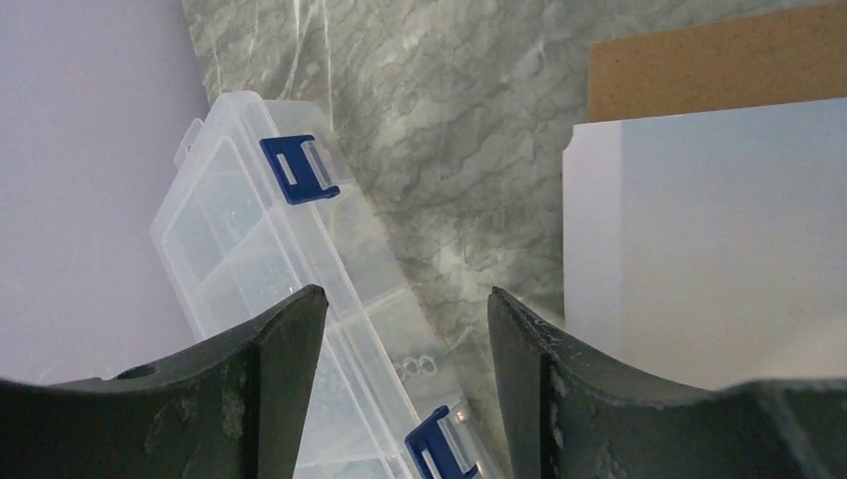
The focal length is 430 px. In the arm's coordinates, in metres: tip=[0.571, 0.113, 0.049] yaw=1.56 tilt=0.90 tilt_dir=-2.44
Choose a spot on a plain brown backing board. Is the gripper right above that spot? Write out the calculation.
Plain brown backing board: at (766, 59)
Spot straight below the gripper: (454, 272)
Offset right in the picture ≈ 0.087 m
Offset up in the picture ≈ 0.071 m
Picture right, in the arm's axes = (cos(yaw), sin(yaw)) = (cos(1.56), sin(1.56)) = (0.011, 1.000)
Picture up, in the arm's axes = (-sin(yaw), cos(yaw)) = (-1.000, 0.011)
Move = offset right × picture right + offset up × picture up = 0.087 × (0.011, 1.000) + 0.071 × (-1.000, 0.011) = (-0.070, 0.088) m
Target = tip + move = (0.571, 0.113) + (-0.070, 0.088) = (0.501, 0.201) m
Length of the move = √((-0.070)² + 0.088²) = 0.112 m
Lined up (within 0.02 m)? 0.112 ≥ 0.02, so no
